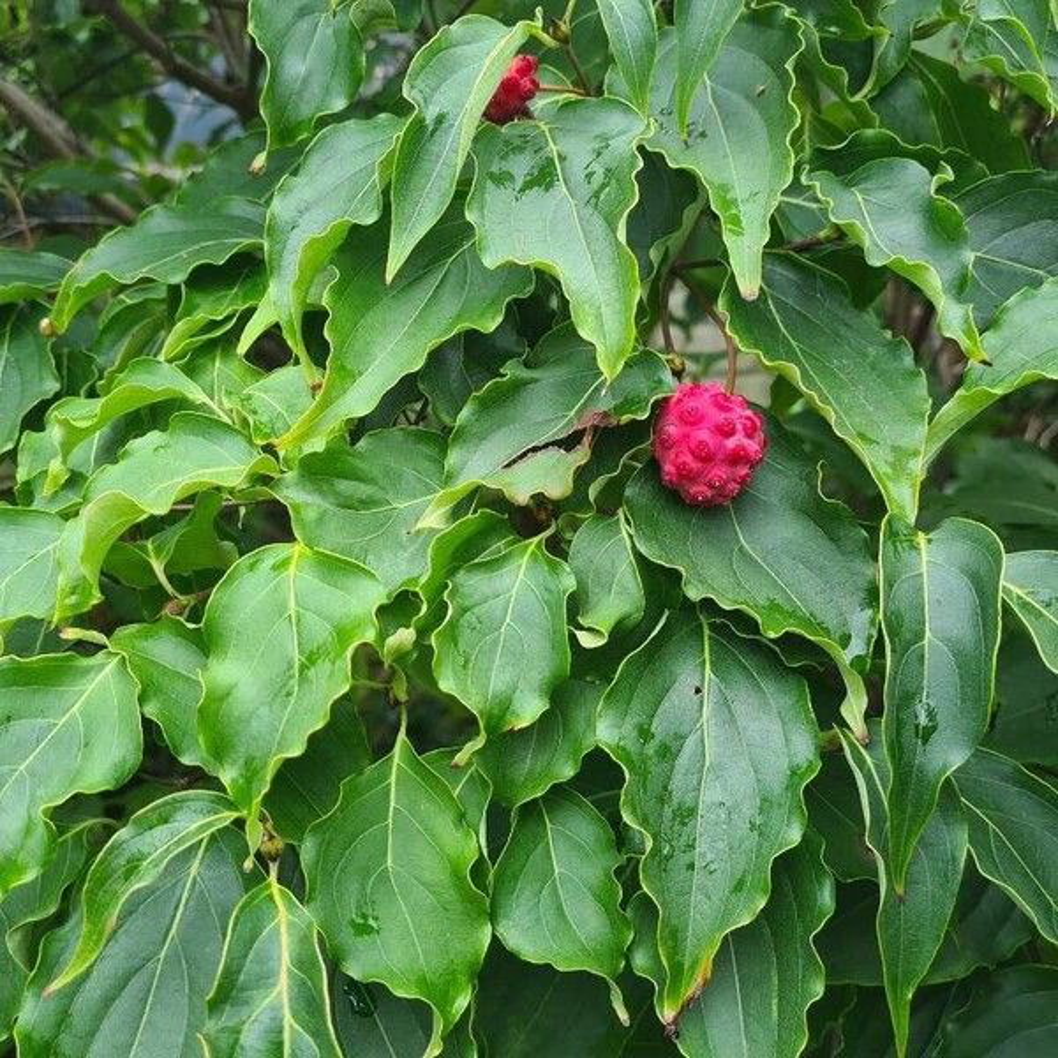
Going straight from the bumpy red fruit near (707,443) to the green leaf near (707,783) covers 0.067 metres.
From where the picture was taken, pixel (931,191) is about 0.470 metres away.
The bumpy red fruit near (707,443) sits 0.443 metres from the camera.
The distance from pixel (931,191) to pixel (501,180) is 0.092 metres.
